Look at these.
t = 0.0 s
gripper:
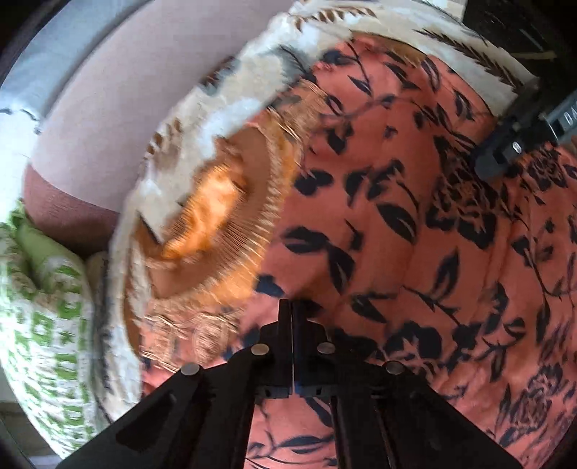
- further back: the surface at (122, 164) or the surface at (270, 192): surface at (122, 164)
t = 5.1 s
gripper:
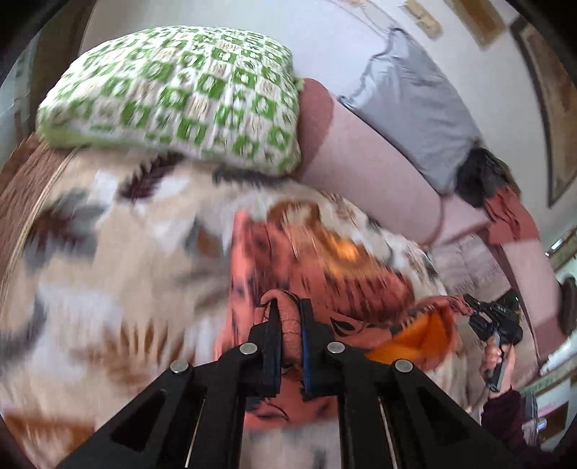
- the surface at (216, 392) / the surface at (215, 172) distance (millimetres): 372
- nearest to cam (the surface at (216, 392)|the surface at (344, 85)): surface at (216, 392)
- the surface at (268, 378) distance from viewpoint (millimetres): 66
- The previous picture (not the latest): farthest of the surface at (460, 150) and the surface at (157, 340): surface at (157, 340)
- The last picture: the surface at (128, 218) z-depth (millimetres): 238
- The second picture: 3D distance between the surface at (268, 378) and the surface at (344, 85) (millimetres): 838
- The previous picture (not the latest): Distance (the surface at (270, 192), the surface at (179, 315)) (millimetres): 123
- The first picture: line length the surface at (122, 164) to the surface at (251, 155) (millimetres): 264
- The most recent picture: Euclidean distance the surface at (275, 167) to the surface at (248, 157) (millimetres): 66
